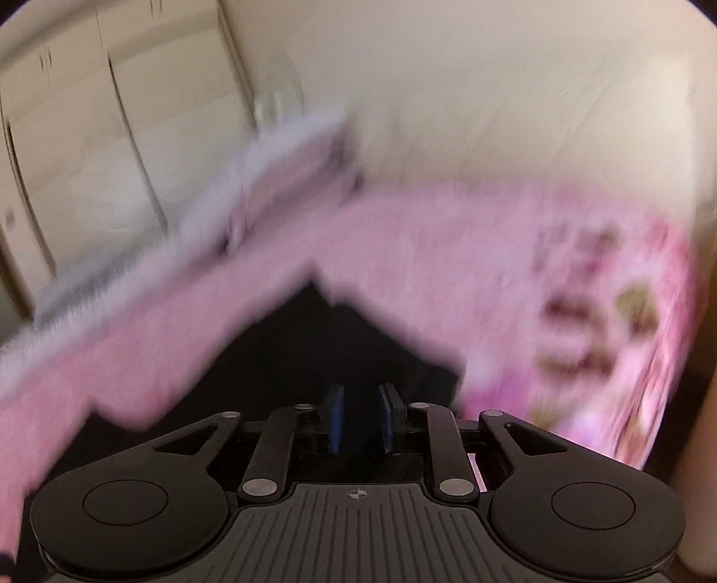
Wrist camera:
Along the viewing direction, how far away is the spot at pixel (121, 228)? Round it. 171 cm
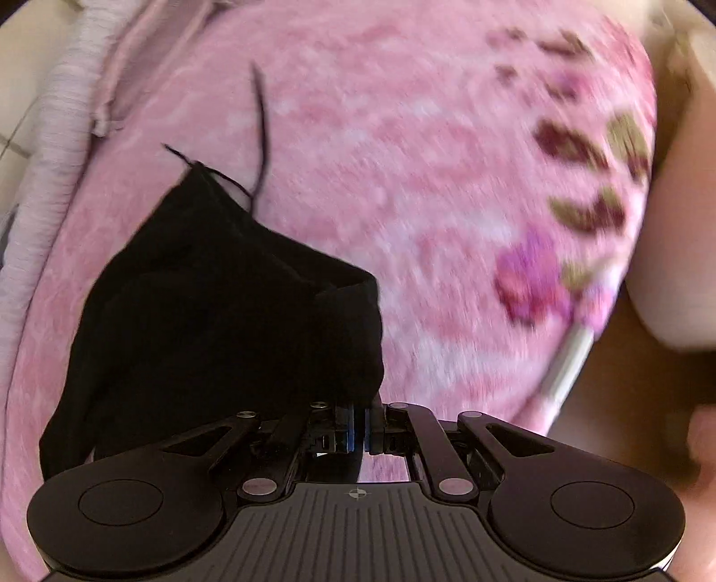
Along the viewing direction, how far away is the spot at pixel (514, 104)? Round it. 20 cm
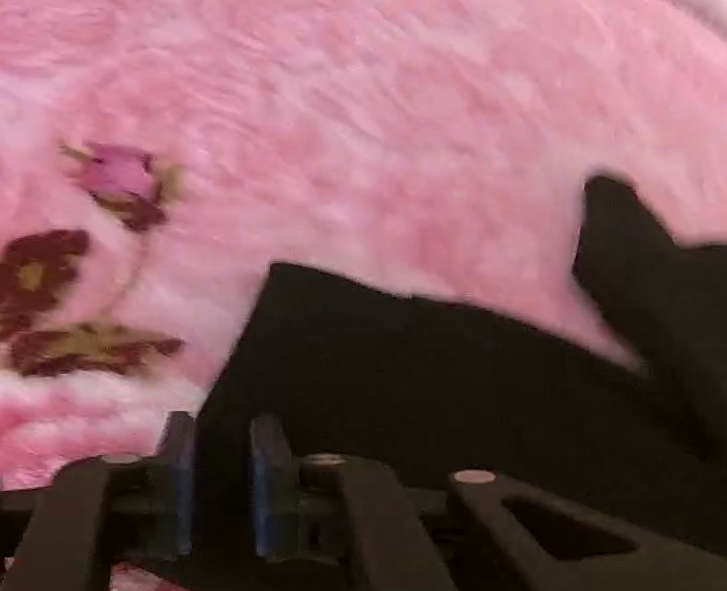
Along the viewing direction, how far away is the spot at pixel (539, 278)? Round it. 29 cm
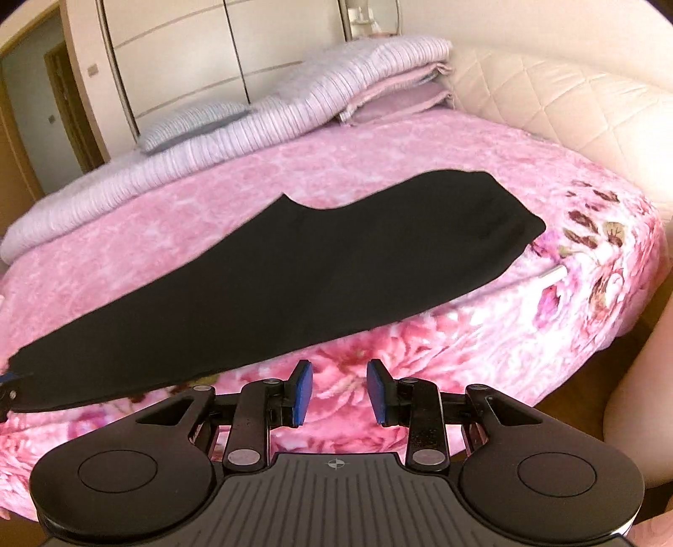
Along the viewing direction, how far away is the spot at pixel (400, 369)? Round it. 31 cm
